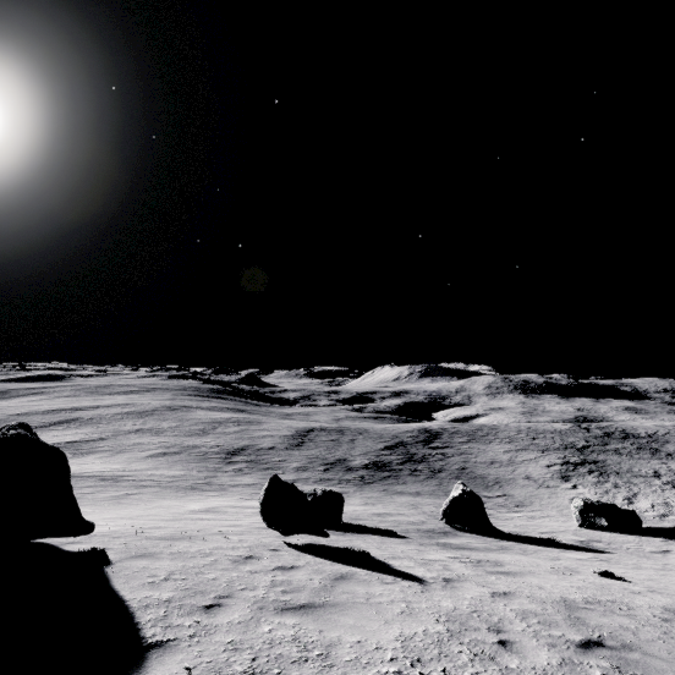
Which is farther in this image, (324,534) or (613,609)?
(324,534)

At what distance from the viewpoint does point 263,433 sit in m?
56.5

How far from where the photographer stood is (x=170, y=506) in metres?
19.5

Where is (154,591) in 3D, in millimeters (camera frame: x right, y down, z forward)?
(-2889, 4024, 6228)

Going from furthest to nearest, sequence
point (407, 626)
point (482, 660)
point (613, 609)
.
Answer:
1. point (613, 609)
2. point (407, 626)
3. point (482, 660)

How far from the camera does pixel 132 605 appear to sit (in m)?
5.64

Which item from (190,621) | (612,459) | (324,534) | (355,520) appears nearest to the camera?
(190,621)

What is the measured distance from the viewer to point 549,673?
15.9ft

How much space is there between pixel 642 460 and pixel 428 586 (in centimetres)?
5402

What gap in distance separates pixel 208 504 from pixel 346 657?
1849 centimetres

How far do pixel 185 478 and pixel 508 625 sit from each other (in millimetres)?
28155

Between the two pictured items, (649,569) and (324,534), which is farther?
(649,569)

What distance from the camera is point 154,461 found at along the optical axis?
1466 inches

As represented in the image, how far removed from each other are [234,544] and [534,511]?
27.6 m

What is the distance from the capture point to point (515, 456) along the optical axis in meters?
48.7

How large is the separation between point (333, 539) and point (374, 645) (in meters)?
8.09

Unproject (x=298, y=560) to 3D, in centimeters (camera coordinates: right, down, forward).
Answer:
(-86, 492, 870)

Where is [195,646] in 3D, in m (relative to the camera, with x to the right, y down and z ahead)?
(-1.69, 3.67, 4.71)

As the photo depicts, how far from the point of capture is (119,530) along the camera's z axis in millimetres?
11481

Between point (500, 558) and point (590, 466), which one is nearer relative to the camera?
point (500, 558)

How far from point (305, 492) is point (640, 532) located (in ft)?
57.4

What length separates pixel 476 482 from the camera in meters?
38.4

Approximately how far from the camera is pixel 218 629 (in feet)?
17.0
